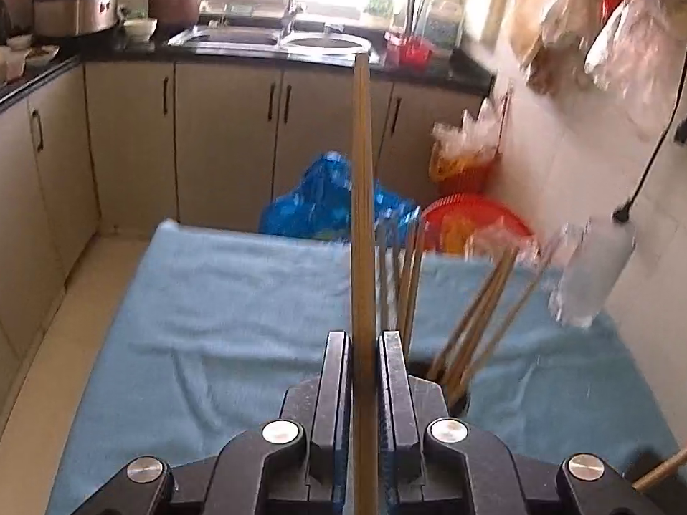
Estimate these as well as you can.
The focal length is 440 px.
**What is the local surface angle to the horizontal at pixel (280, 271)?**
0 degrees

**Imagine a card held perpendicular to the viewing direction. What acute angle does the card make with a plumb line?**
37 degrees

